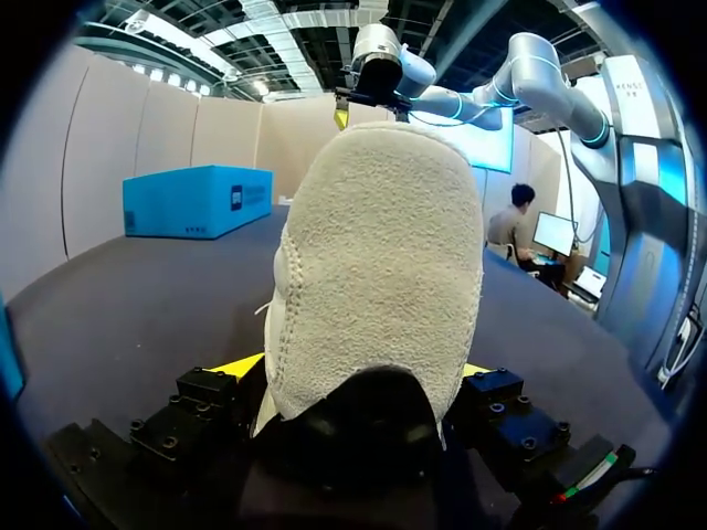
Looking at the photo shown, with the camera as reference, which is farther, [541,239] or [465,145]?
[541,239]

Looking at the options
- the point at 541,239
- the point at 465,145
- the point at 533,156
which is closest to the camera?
the point at 465,145

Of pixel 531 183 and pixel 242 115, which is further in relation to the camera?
pixel 242 115

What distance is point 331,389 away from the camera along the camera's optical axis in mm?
56

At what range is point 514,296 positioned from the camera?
0.903ft

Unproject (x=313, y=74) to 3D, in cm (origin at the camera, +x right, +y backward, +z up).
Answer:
(-80.7, -363.1, 419.1)

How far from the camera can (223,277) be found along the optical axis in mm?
243

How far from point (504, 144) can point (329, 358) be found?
1.911 m

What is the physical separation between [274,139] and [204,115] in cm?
89.7

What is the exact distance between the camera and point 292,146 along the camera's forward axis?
2.243 metres

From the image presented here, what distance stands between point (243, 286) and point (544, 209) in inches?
109.69

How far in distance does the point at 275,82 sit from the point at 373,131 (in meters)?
5.741

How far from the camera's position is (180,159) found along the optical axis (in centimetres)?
175.0

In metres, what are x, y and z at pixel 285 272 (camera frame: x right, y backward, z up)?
(-0.017, -0.060, 0.000)

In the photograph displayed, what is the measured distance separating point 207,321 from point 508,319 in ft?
0.978

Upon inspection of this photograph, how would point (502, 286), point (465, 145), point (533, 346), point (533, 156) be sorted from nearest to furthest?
1. point (533, 346)
2. point (502, 286)
3. point (465, 145)
4. point (533, 156)

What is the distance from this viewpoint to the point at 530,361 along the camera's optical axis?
145mm

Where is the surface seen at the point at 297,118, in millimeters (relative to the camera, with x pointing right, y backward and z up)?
(-585, -2126, 1670)

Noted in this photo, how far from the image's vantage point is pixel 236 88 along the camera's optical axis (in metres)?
3.490

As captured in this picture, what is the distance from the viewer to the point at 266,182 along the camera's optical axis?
2.064 feet

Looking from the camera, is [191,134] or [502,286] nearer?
[502,286]

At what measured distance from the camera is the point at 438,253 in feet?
0.183

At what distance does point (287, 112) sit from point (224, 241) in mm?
2501
